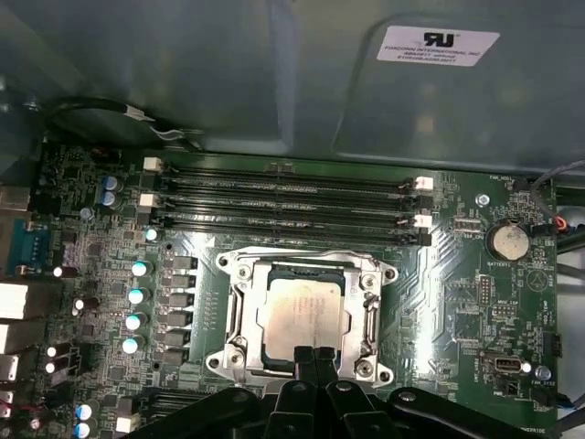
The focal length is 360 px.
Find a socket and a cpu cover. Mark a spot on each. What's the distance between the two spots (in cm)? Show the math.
Socket: pixel (306, 312), depth ≈ 19.4 cm
Cpu cover: pixel (248, 312), depth ≈ 19.6 cm
Difference across the image ≈ 3.2 cm
Depth difference = 19.6 − 19.4 = 0.2 cm
Distance = √(difference across the image² + depth difference²) = √(3.2² + 0.2²) = 3.2 cm
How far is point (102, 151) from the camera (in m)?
0.201
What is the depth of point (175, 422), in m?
0.092
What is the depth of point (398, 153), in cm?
19.8
